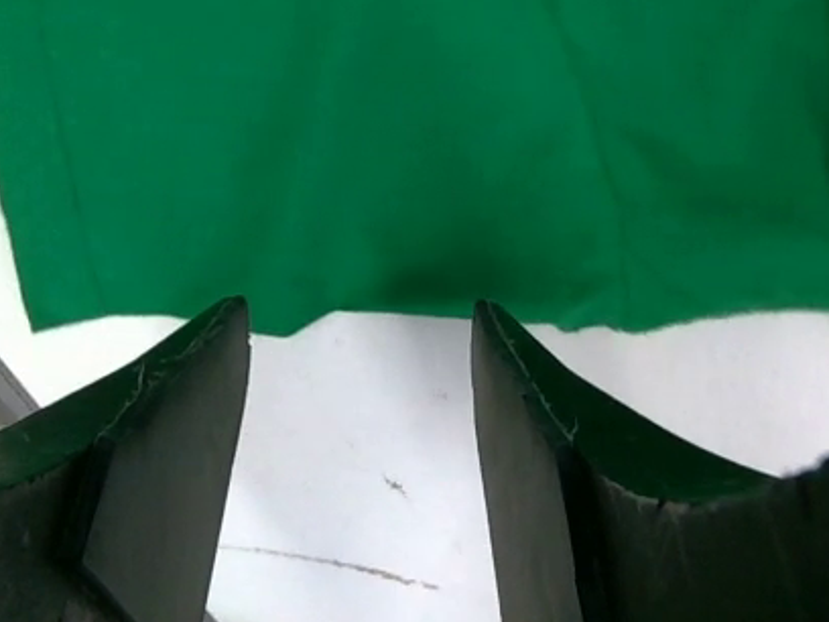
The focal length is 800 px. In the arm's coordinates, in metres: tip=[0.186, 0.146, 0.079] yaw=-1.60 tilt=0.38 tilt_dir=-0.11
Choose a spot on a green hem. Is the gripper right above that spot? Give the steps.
Green hem: pixel (421, 301)
Where the gripper would land: (360, 160)
Offset right in the picture ≈ 0.016 m
Offset up in the picture ≈ -0.046 m
Picture right, in the arm's axes = (cos(yaw), sin(yaw)) = (cos(-1.60), sin(-1.60)) = (-0.029, -1.000)
Picture up, in the arm's axes = (-sin(yaw), cos(yaw)) = (1.000, -0.029)
Move = offset right * picture right + offset up * picture up = 0.016 * (-0.029, -1.000) + (-0.046) * (1.000, -0.029) = (-0.046, -0.015) m
Target = tip + move = (0.186, 0.146) + (-0.046, -0.015) = (0.140, 0.131) m
Length of the move = sqrt((-0.046)^2 + (-0.015)^2) = 0.048 m
Lined up (within 0.02 m)? 0.048 >= 0.02, so no
